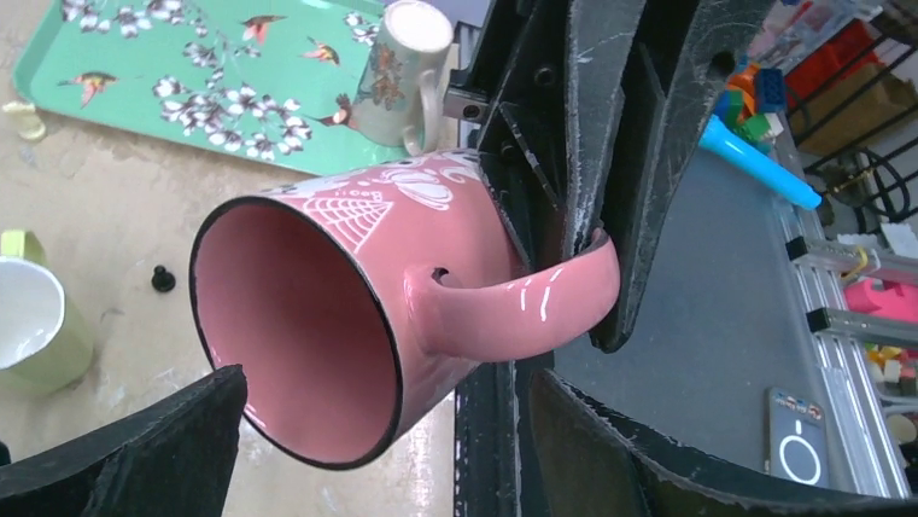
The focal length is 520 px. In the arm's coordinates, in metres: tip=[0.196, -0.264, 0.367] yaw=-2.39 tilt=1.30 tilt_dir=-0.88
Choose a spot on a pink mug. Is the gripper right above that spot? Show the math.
Pink mug: pixel (383, 289)
Spot straight below the gripper: (386, 379)
Gap right in the image ≈ -0.008 m
Gap up in the image ≈ 0.012 m
Image right, in the arm's axes = (cos(yaw), sin(yaw)) = (cos(-2.39), sin(-2.39)) = (-0.731, -0.683)
Image up, in the arm's axes = (-sin(yaw), cos(yaw)) = (0.683, -0.731)
Move = gap right · image right + gap up · image up = -0.008 · (-0.731, -0.683) + 0.012 · (0.683, -0.731) = (0.014, -0.003) m
New position = tip + move = (0.196, -0.264) + (0.014, -0.003) = (0.210, -0.267) m
Distance to move = √(0.014² + (-0.003)²) = 0.014 m
Lined up (within 0.02 m)? 0.014 < 0.02, so yes
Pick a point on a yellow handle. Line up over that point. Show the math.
Yellow handle: pixel (21, 247)
Spot straight below the gripper: (386, 379)
Gap right in the image ≈ -0.230 m
Gap up in the image ≈ 0.152 m
Image right, in the arm's axes = (cos(yaw), sin(yaw)) = (cos(-2.39), sin(-2.39)) = (-0.731, -0.683)
Image up, in the arm's axes = (-sin(yaw), cos(yaw)) = (0.683, -0.731)
Move = gap right · image right + gap up · image up = -0.230 · (-0.731, -0.683) + 0.152 · (0.683, -0.731) = (0.272, 0.046) m
New position = tip + move = (0.196, -0.264) + (0.272, 0.046) = (0.468, -0.218) m
Distance to move = √(0.272² + 0.046²) = 0.276 m
Lined up before the move (within 0.02 m)? 0.276 ≥ 0.02, so no
